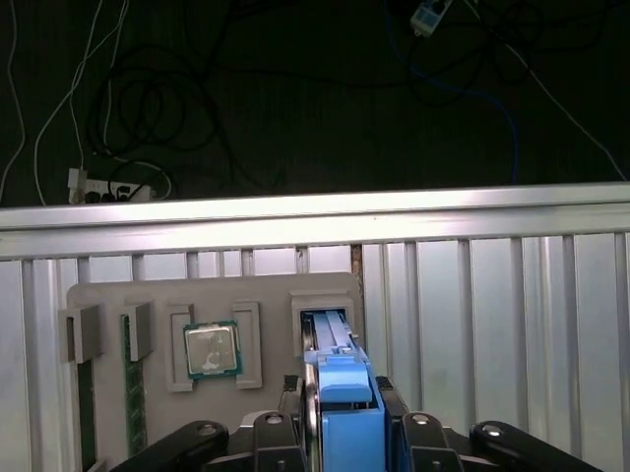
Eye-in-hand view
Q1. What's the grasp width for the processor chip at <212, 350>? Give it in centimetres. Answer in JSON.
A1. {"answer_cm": 3.6}

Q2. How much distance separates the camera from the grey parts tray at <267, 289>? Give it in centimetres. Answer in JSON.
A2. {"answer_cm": 27.3}

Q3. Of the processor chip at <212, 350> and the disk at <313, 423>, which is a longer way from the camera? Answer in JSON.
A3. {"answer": "processor chip"}

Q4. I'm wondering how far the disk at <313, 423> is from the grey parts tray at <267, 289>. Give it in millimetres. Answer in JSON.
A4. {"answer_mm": 149}

